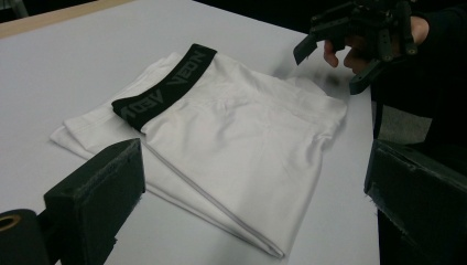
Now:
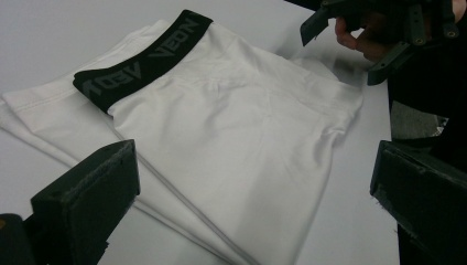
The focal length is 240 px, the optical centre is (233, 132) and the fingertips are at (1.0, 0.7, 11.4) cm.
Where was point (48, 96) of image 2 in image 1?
[94, 121]
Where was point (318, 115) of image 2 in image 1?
[309, 124]
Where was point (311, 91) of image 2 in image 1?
[302, 104]
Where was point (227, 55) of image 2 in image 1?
[230, 79]
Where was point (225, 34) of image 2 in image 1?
[228, 62]
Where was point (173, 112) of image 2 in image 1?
[190, 128]
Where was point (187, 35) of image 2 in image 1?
[197, 65]
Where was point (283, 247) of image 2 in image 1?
[285, 227]
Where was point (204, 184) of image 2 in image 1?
[219, 183]
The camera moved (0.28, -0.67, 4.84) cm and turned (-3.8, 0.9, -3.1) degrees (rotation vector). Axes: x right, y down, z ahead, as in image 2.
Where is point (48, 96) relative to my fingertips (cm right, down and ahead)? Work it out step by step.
Match in image 1: (94, 121)
Lens distortion: small
Without the rotation = (94, 121) rotated by (3.8, -0.9, 3.1) degrees = (89, 97)
Disparity in x = 89 - 48 = 41 px
Pixels from centre = 89 - 233 = -144 px
Depth = (focal length * move right - pixels from centre * move ahead) / disparity = (240 * 0.28 - (-144) * 4.84) / 41 = (67.2 - (-696.96)) / 41 = 764.16 / 41 = 18.6 cm
Right of the camera ~ -14.5 cm
Down from the camera ~ -2.8 cm
From the fingertips = (right, down, depth) - fingertips = (-14.5, -2.8, 18.6) - (1.0, 0.7, 11.4) = (-15.5, -3.5, 7.2) cm
Between the fingers? no
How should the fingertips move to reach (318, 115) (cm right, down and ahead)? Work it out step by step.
Match in image 1: (309, 124)
Lens distortion: small
Without the rotation = (309, 124) rotated by (3.8, -0.9, 3.1) degrees = (306, 112)
Disparity in x = 306 - 318 = -12 px
Pixels from centre = 306 - 233 = 73 px
Depth = (focal length * move right - pixels from centre * move ahead) / disparity = (240 * 0.28 - 73 * 4.84) / (-12) = (67.2 - 353.32) / (-12) = -286.12 / (-12) = 23.8 cm
Right of the camera = (x - centre x) * depth / focal length = (318 - 233) * 23.8 / 240 = 8.4 cm
Down from the camera = (y - centre y) * depth / focal length = (115 - 132) * 23.8 / 240 = -1.7 cm
From the fingertips = (right, down, depth) - fingertips = (8.4, -1.7, 23.8) - (1.0, 0.7, 11.4) = (7.4, -2.4, 12.4) cm
Between the fingers? no
